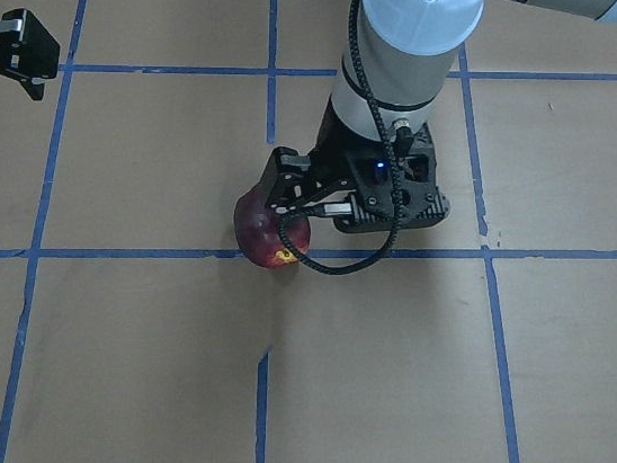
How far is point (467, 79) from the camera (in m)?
0.981
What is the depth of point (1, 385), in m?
0.772
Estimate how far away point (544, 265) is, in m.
0.862
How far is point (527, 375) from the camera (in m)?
0.800
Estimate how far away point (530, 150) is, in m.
0.937
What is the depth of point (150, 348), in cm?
79.7
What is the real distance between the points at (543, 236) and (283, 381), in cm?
32.9
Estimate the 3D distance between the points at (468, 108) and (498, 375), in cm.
31.9
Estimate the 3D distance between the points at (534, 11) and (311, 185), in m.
0.504
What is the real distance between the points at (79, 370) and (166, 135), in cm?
27.6
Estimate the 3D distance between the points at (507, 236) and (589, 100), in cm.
22.3
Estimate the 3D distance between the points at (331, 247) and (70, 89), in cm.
37.2
